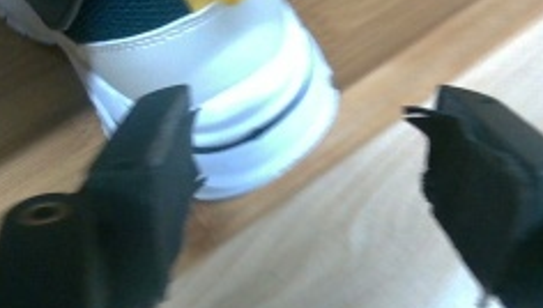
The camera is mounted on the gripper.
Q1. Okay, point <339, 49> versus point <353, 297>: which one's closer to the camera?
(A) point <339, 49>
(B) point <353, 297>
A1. (B)

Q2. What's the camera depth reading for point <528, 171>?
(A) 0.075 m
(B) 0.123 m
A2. (A)

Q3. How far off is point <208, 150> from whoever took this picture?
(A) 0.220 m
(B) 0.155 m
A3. (B)

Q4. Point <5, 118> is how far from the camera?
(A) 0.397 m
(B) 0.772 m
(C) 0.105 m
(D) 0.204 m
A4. (D)

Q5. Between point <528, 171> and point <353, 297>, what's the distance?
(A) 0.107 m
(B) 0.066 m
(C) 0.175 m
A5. (A)

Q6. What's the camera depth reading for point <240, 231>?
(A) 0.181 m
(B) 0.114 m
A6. (A)

